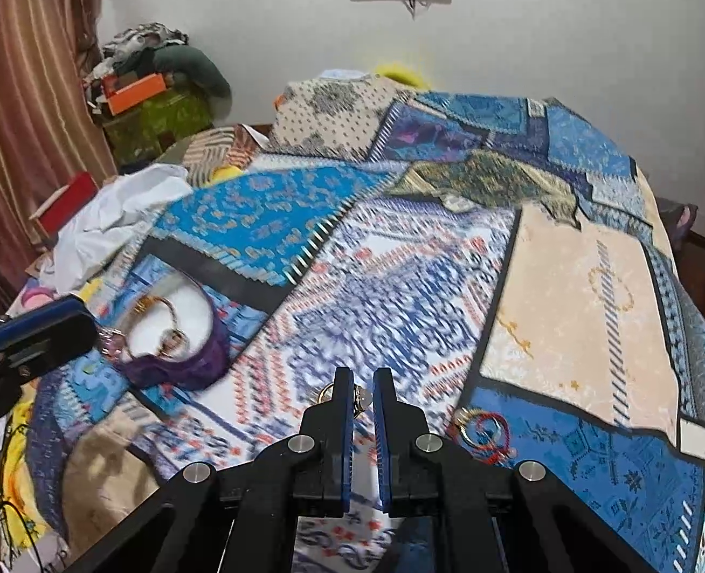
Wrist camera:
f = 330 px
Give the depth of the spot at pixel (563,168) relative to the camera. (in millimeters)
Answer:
499
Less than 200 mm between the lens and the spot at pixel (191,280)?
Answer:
No
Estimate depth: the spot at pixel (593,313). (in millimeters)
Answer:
206
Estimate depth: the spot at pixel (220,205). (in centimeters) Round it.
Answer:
35
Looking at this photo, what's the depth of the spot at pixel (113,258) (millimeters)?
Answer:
617
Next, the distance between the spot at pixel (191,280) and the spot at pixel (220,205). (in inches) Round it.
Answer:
5
